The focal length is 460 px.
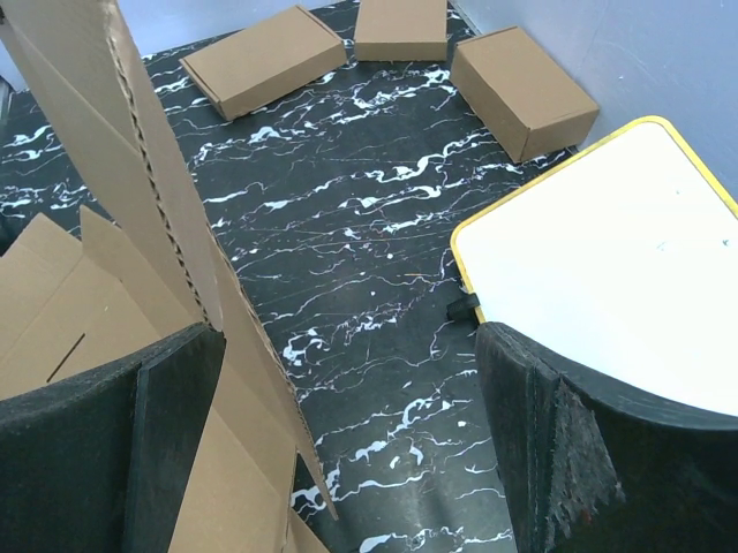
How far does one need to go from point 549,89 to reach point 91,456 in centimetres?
58.3

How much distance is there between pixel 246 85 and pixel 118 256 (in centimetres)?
31.2

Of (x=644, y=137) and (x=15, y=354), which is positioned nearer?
(x=644, y=137)

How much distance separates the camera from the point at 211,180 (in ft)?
1.871

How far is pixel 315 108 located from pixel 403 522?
513mm

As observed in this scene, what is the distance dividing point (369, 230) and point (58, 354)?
33.1cm

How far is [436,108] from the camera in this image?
60.3 centimetres

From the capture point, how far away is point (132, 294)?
17.01 inches

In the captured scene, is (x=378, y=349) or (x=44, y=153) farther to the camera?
(x=44, y=153)

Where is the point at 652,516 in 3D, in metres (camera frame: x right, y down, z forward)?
(0.041, 0.034, 0.064)

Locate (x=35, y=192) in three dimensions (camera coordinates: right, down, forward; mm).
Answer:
(-437, -115, 585)

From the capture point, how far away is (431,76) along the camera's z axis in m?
0.636

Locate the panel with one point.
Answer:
(138,196)

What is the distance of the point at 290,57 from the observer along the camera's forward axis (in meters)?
0.630

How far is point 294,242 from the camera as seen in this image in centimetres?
51.3

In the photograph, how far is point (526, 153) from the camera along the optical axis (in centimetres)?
53.3

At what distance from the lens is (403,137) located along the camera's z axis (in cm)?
58.1

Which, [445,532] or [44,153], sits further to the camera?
[44,153]
